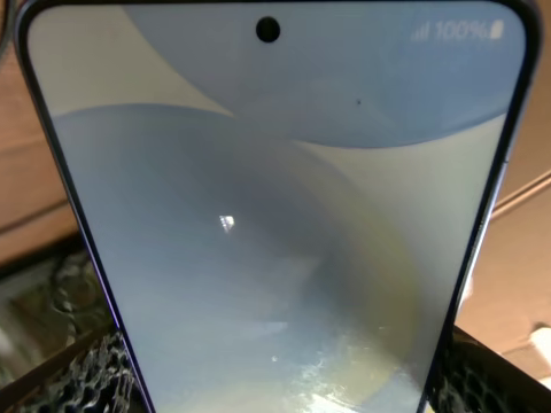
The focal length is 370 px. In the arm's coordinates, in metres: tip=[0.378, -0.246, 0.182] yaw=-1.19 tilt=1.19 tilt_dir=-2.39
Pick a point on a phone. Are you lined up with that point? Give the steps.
Phone: at (279, 132)
Spot straight below the gripper: (285, 339)
Error right in the image: about 0.028 m
Error up in the image: about 0.036 m
Image right, in the arm's axes = (cos(yaw), sin(yaw)) = (cos(-1.19), sin(-1.19)) = (0.372, -0.928)
Image up, in the arm's axes = (-sin(yaw), cos(yaw)) = (0.928, 0.372)
Move = error right * image right + error up * image up = 0.028 * (0.372, -0.928) + 0.036 * (0.928, 0.372) = (0.044, -0.013) m
Goal = tip + move = (0.378, -0.246) + (0.044, -0.013) = (0.422, -0.259) m
Length of the move = sqrt(0.044^2 + (-0.013)^2) = 0.046 m
Lined up (within 0.02 m)? 0.046 >= 0.02, so no
